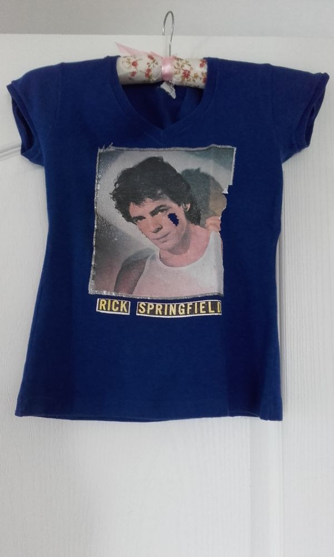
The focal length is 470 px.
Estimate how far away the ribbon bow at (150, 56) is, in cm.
78.0
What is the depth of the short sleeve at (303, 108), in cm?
78.5
